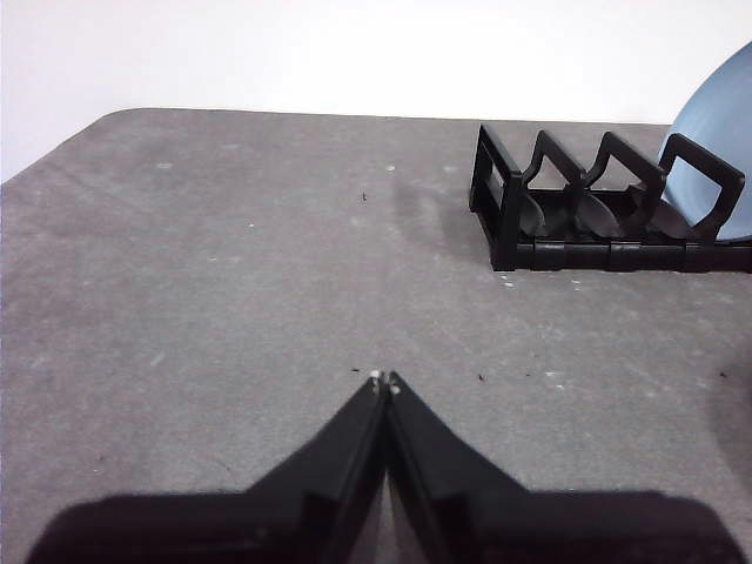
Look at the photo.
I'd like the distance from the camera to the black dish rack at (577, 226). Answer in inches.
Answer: 17.6 in
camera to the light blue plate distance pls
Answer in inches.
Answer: 18.7 in
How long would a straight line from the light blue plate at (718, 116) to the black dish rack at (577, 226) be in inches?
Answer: 6.7 in
